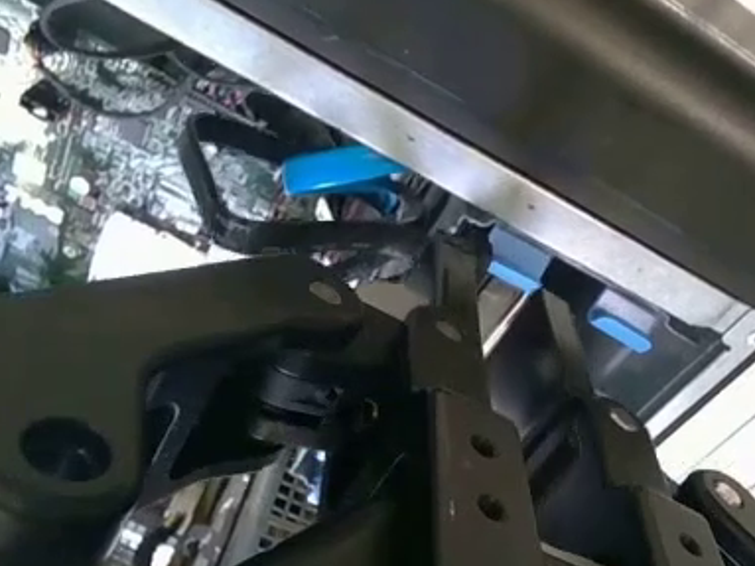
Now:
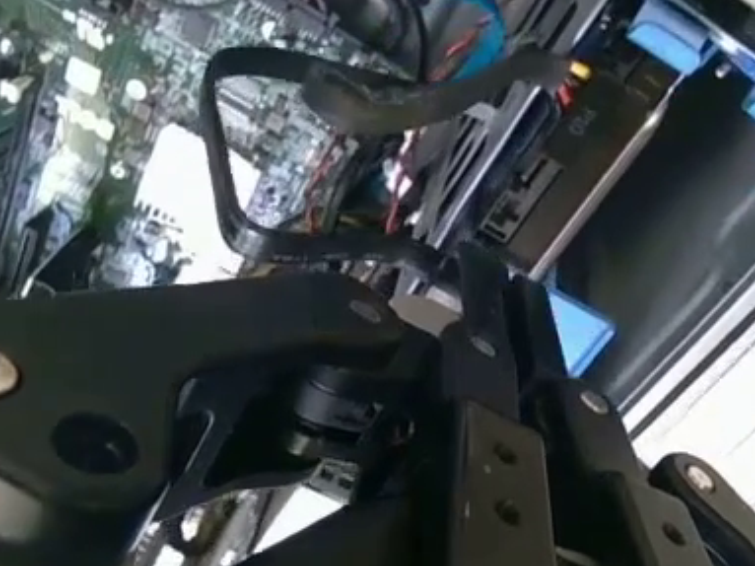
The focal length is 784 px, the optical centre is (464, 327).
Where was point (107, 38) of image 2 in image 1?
[49, 136]
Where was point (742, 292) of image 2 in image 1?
hidden
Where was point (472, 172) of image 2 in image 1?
hidden
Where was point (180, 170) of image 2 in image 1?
[127, 247]
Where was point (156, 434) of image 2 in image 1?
on the gripper
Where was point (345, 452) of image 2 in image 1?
on the gripper
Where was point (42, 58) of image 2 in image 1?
out of view
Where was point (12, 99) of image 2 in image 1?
out of view
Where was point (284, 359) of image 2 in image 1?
on the gripper
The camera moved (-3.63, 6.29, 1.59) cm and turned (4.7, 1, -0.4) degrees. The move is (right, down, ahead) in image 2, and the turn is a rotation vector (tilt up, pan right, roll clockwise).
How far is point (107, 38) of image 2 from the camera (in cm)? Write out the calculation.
In image 1: (49, 136)
Lens distortion: small
Corrected for the turn = (49, 136) rotated by (-4.7, -1, 0.4) degrees = (40, 199)
Disparity in y = 199 − 38 = 161 px
Pixels from centre = 199 − 327 = -128 px
Depth = (focal length × move down − pixels from centre × move ahead) / disparity = (784 × 6.29 − (-128) × 1.59) / 161 = (4931.36 − (-203.52)) / 161 = 5134.88 / 161 = 31.9 cm
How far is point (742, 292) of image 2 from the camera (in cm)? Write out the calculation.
In image 1: hidden, so can't triangulate
Depth by eye ≈ 19.2 cm
